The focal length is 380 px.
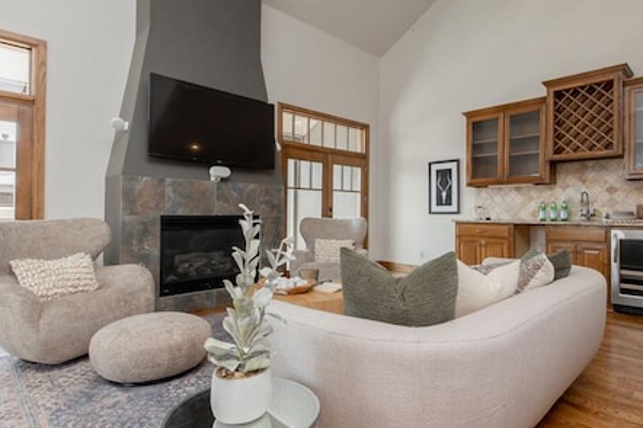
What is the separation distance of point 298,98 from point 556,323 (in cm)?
475

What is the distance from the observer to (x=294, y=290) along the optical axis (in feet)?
8.82

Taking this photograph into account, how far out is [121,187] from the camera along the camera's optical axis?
370 centimetres

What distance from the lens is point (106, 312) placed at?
2.71 meters

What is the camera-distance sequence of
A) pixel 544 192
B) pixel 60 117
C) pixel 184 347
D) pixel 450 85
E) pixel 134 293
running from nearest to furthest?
pixel 184 347, pixel 134 293, pixel 60 117, pixel 544 192, pixel 450 85

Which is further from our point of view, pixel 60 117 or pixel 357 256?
pixel 60 117

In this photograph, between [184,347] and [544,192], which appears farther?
[544,192]

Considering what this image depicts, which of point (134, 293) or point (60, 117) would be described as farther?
point (60, 117)

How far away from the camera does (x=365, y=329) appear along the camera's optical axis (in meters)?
1.08

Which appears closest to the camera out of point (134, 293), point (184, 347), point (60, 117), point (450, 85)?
point (184, 347)

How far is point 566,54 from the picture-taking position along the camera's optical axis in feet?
14.0

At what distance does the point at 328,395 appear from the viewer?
1139 millimetres

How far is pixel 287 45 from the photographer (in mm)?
5332

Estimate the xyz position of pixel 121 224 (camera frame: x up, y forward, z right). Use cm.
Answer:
(-10, 368, -177)

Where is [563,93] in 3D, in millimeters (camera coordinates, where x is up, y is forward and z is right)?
(1330, 3956, 2689)

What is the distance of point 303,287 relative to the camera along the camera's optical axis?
273 cm

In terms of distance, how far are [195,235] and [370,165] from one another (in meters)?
3.31

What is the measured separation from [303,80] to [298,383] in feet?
16.2

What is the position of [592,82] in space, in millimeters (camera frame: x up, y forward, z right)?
(1378, 3703, 2843)

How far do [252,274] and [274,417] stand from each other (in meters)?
0.41

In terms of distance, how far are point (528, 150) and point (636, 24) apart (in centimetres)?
166

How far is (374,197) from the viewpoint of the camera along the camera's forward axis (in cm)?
652

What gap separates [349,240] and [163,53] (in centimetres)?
271
